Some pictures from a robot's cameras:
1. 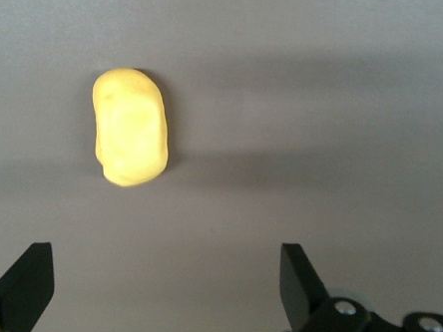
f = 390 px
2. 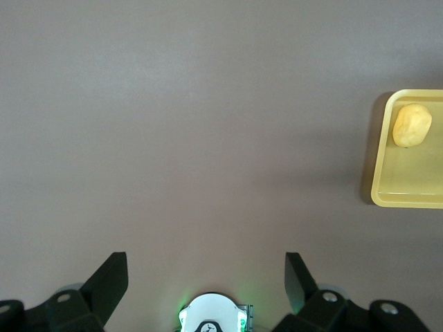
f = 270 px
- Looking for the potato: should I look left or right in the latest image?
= right
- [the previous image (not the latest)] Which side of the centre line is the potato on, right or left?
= left
